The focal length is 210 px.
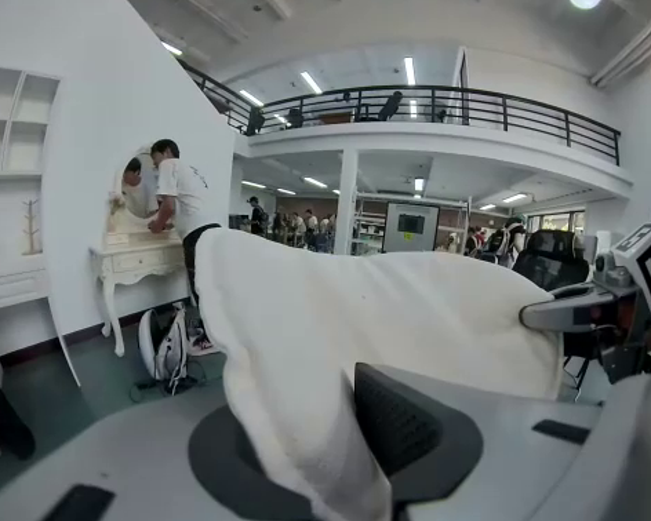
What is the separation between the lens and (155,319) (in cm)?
105.7

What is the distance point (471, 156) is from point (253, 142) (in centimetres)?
424.3

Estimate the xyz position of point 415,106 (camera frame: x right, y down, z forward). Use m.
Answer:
(1.601, -2.771, 3.069)

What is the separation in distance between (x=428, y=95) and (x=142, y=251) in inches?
182.26

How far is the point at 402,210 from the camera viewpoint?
5.109ft

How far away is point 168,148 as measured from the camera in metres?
1.233

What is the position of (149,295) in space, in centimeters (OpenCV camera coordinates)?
(-157.6, 31.1, 154.7)

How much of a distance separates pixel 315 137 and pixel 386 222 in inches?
113.24

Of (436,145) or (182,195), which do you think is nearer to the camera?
(182,195)

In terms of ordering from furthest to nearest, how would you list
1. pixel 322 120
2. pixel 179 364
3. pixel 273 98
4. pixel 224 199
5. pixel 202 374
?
pixel 273 98
pixel 322 120
pixel 224 199
pixel 202 374
pixel 179 364

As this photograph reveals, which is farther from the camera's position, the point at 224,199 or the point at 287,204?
the point at 287,204

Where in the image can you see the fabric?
[299,404]

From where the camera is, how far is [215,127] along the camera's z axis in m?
1.975

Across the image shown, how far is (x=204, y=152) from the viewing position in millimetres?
1931

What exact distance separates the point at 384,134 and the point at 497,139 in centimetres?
179.2

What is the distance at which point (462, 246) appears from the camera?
3048mm

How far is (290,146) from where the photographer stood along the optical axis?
3.836 metres

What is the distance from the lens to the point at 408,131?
2.851 meters
